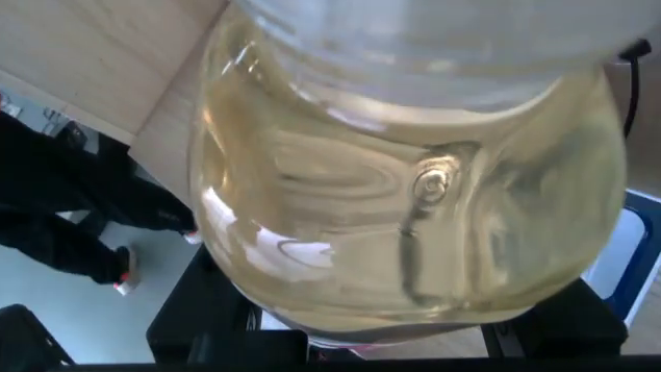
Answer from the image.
depth order pixel (626,251) vs pixel (125,137) - farther: pixel (125,137)
pixel (73,36) range from camera: 18.7 inches
camera depth of pixel (626,94): 12.6 inches
viewer distance to pixel (107,55): 20.2 inches
distance pixel (107,55) to pixel (125,137): 5.2 inches
straight-line distance pixel (626,251) to pixel (128,109): 26.0 inches
pixel (159,87) camera distance: 23.1 inches
